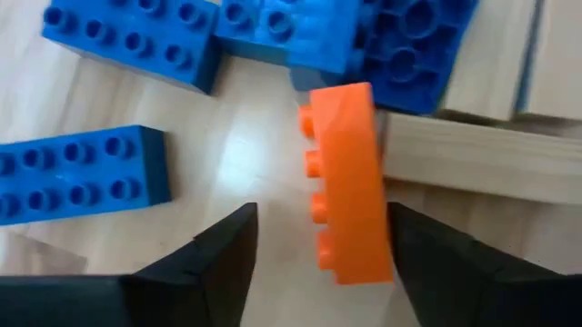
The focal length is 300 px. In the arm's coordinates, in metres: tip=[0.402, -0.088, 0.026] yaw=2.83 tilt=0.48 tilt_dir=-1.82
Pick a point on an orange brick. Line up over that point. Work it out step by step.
Orange brick: pixel (350, 182)
Spot straight below the gripper: (321, 217)
Gap right in the image: about 0.008 m
Gap up in the image: about 0.011 m
Image right, in the arm's axes = (cos(yaw), sin(yaw)) = (cos(2.83), sin(2.83)) = (-0.952, 0.307)
Image up, in the arm's axes = (-sin(yaw), cos(yaw)) = (-0.307, -0.952)
Move = gap right * image right + gap up * image up = 0.008 * (-0.952, 0.307) + 0.011 * (-0.307, -0.952) = (-0.011, -0.008) m
Target = tip + move = (0.402, -0.088) + (-0.011, -0.008) = (0.391, -0.096) m
Length of the move = sqrt((-0.011)^2 + (-0.008)^2) = 0.014 m
Lined up to begin with (within 0.02 m)? 0.014 < 0.02, so yes
